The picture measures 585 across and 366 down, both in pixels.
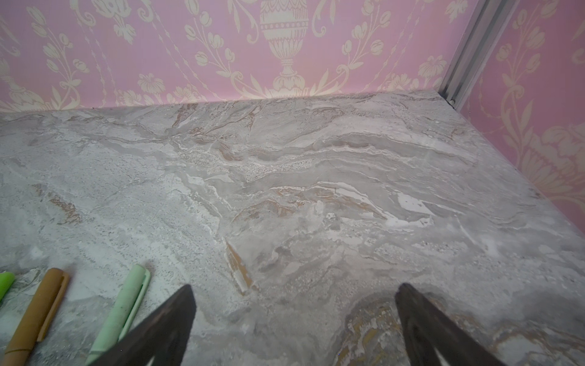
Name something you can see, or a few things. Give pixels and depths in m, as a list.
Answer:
- pen caps (133, 285): 0.169 m

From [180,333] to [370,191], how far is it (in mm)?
209

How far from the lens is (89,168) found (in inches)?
11.40

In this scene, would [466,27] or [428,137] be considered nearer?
[428,137]

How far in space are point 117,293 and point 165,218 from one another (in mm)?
73

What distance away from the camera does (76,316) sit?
6.56 inches

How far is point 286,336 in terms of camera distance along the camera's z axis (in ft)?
0.497

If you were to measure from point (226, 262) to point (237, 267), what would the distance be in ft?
0.040

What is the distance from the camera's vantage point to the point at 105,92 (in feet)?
1.399

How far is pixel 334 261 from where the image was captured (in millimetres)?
186

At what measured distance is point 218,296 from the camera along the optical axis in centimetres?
17.1

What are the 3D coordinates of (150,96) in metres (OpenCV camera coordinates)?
(-0.299, -0.162, 0.431)

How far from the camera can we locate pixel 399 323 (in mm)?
153

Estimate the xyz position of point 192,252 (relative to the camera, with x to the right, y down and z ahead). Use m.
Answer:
(-0.097, 0.066, 0.199)

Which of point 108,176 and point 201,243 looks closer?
point 201,243

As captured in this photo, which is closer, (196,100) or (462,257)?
(462,257)

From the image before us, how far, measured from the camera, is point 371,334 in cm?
15.0

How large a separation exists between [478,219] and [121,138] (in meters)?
0.495
